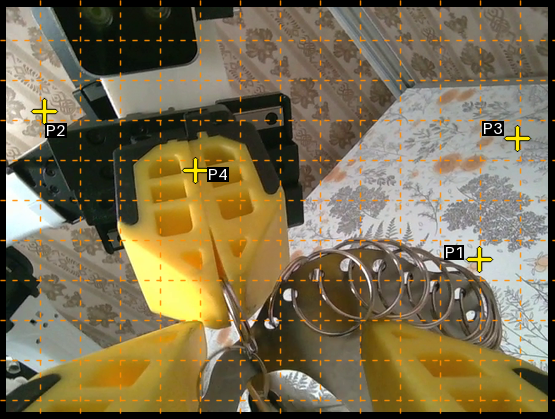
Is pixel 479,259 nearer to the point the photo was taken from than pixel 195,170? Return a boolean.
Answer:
False
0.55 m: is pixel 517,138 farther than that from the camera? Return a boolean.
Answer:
False
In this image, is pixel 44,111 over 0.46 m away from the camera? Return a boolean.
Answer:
True
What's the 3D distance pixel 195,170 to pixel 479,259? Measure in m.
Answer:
0.355 m.
